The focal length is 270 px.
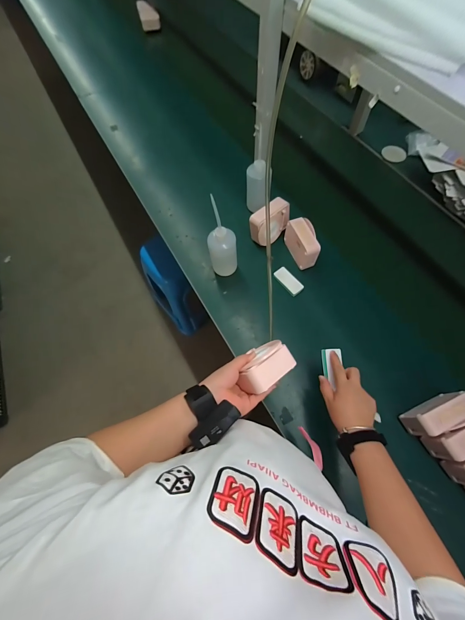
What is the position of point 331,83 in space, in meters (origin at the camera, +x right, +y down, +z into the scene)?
(0.410, -0.940, 1.138)

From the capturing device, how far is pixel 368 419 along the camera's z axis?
51.0cm

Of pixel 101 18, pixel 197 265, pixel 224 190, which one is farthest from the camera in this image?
pixel 101 18

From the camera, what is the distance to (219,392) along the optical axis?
16.77 inches

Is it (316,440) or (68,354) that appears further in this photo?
(68,354)

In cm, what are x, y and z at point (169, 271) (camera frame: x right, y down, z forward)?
(-27.3, -16.4, 117.6)

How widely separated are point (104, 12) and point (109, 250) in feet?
4.219

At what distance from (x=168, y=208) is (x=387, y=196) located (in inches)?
35.89

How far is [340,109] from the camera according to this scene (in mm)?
1153

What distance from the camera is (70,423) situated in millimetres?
1357

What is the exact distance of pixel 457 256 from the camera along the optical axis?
2.943 feet

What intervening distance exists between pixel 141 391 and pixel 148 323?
14.49 inches

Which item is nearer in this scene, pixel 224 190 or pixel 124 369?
pixel 224 190

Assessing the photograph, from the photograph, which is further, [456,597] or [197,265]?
[197,265]

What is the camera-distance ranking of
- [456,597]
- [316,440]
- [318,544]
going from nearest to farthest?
1. [318,544]
2. [456,597]
3. [316,440]

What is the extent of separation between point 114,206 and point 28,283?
3.267ft

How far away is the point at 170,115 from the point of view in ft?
4.170

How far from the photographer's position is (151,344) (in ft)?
4.972

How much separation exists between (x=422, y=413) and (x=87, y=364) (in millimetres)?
1458

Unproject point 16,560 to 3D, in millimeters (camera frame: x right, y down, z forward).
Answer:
(-117, 136, 149)

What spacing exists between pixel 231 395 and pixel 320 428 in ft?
1.067

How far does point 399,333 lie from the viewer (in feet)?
2.455

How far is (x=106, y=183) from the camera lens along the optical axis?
218.4cm
